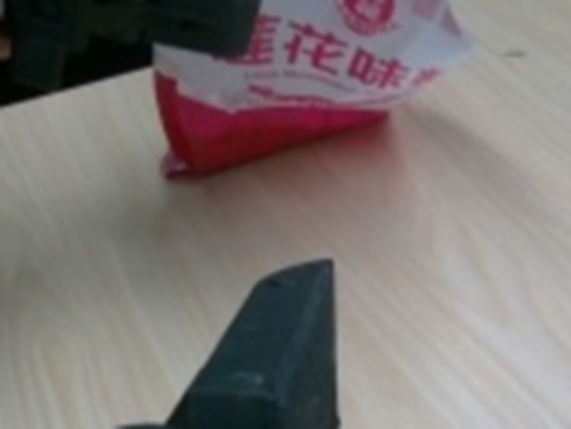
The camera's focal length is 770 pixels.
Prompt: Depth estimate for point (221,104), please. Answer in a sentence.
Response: It's about 34.8 cm away.

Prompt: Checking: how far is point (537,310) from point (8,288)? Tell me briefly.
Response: Approximately 23.1 cm.

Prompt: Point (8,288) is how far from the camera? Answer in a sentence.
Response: Point (8,288) sits about 36.5 cm away.

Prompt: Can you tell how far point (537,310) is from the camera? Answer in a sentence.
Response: It's about 31.1 cm away.

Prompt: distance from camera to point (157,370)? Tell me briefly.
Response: 31.6 cm from the camera.

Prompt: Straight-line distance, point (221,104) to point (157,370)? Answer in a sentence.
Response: I'd say 11.6 cm.

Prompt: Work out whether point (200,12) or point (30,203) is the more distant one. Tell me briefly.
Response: Point (30,203).

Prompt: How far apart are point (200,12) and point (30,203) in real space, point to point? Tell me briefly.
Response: roughly 17.1 cm

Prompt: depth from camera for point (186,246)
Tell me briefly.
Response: 37.3 cm.

